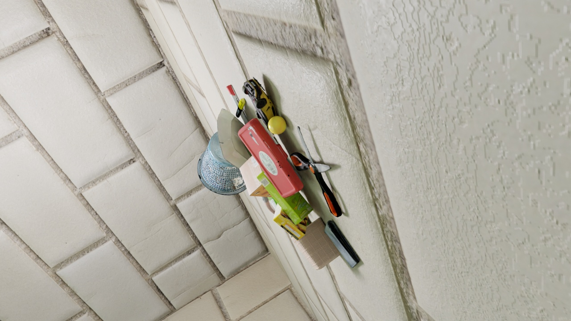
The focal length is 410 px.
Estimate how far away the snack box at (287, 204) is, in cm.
104.6
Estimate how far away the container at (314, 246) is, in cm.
110.3
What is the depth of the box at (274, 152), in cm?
98.8
